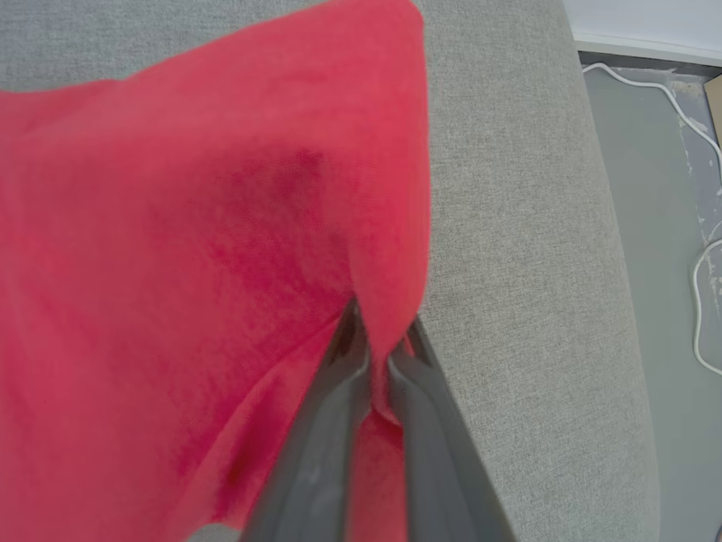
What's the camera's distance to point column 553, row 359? It's about 8.6 in away.
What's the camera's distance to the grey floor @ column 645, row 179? It's about 23.4 in away.
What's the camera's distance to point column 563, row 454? It's about 8.3 in away.
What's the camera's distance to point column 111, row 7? It's about 7.3 in away.
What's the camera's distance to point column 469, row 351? It's about 8.1 in away.
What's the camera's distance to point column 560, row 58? It's about 10.2 in away.
